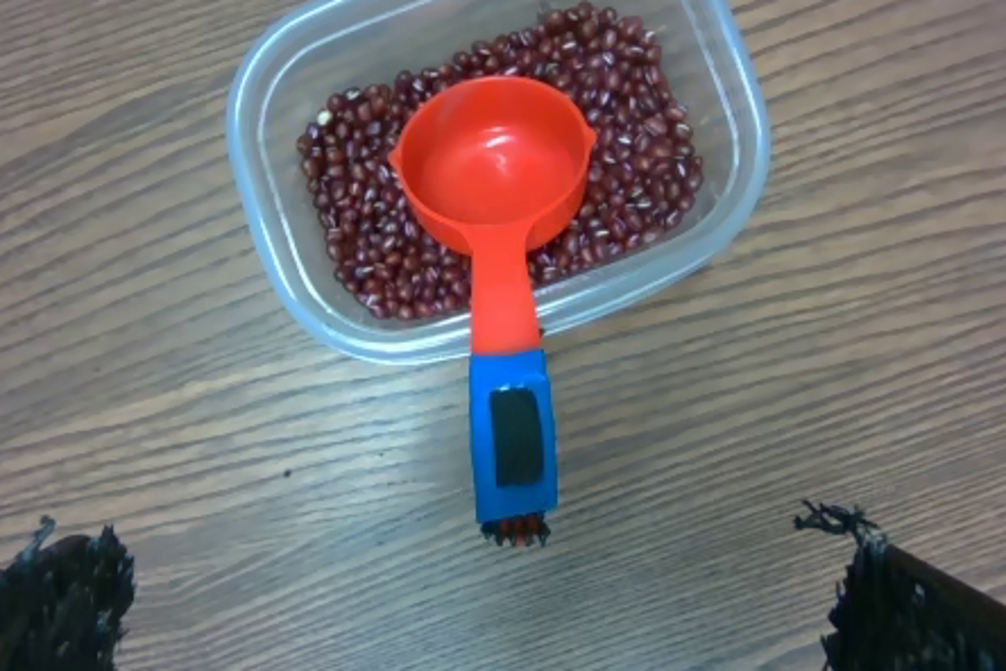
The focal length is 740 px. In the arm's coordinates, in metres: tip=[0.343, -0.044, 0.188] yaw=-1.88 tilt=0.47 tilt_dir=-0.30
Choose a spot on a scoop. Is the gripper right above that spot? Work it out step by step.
Scoop: at (488, 159)
Spot straight below the gripper: (492, 452)
Gap right in the picture ≈ -0.003 m
Gap up in the picture ≈ 0.094 m
Picture right, in the arm's axes = (cos(yaw), sin(yaw)) = (cos(-1.88), sin(-1.88)) = (-0.304, -0.953)
Picture up, in the arm's axes = (-sin(yaw), cos(yaw)) = (0.953, -0.304)
Move = gap right * picture right + gap up * picture up = -0.003 * (-0.304, -0.953) + 0.094 * (0.953, -0.304) = (0.090, -0.026) m
Goal = tip + move = (0.343, -0.044) + (0.090, -0.026) = (0.433, -0.070) m
Length of the move = sqrt(0.090^2 + (-0.026)^2) = 0.094 m
Lined up (within 0.02 m)? 0.094 >= 0.02, so no
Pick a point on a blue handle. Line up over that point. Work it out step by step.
Blue handle: at (513, 422)
Spot straight below the gripper: (492, 452)
Gap right in the picture ≈ 0.005 m
Gap up in the picture ≈ 0.007 m
Picture right, in the arm's axes = (cos(yaw), sin(yaw)) = (cos(-1.88), sin(-1.88)) = (-0.304, -0.953)
Picture up, in the arm's axes = (-sin(yaw), cos(yaw)) = (0.953, -0.304)
Move = gap right * picture right + gap up * picture up = 0.005 * (-0.304, -0.953) + 0.007 * (0.953, -0.304) = (0.005, -0.007) m
Goal = tip + move = (0.343, -0.044) + (0.005, -0.007) = (0.348, -0.051) m
Length of the move = sqrt(0.005^2 + (-0.007)^2) = 0.009 m
Already lined up (within 0.02 m)? 0.009 < 0.02, so yes
